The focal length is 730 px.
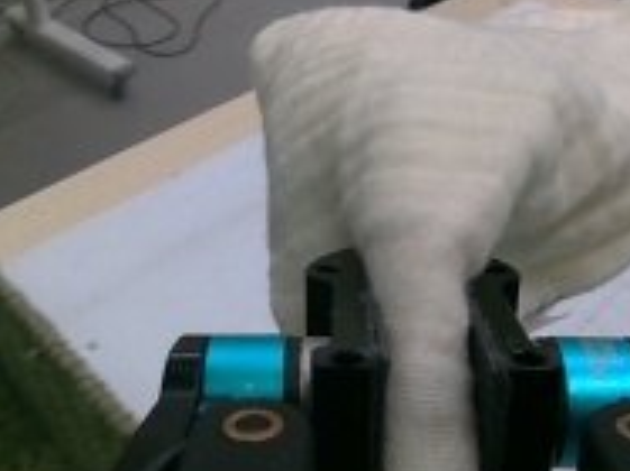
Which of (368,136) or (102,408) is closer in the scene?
(368,136)

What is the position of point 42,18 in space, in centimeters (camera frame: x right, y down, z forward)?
(-69.8, -55.5, 192.1)

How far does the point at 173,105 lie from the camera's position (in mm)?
1766

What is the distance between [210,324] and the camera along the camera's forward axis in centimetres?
39.1

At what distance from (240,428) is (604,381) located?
0.131ft

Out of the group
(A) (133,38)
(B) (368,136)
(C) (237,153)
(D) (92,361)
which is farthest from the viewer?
(A) (133,38)

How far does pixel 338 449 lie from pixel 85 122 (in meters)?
1.740

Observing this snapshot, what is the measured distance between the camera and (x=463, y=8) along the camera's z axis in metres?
0.706

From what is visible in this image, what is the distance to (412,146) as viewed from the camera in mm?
114

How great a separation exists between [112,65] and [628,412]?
1.831 metres

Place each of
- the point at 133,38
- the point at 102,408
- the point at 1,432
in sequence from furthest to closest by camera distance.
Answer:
the point at 133,38, the point at 1,432, the point at 102,408

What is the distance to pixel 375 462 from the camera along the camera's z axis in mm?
82

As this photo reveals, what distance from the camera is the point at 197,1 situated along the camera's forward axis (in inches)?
86.66

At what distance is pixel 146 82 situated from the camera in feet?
6.064

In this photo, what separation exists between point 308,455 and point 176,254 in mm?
378

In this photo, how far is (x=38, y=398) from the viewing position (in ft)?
0.975

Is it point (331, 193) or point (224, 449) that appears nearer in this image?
point (224, 449)

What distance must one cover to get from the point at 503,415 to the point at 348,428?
1.7 cm

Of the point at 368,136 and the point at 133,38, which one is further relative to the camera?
the point at 133,38

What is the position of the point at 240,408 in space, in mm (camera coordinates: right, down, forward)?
(-7, 17, 73)

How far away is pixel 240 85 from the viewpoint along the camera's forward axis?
6.017ft

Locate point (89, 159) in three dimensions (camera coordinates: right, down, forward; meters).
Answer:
(-0.485, -0.162, 1.600)

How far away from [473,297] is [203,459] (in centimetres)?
4.7
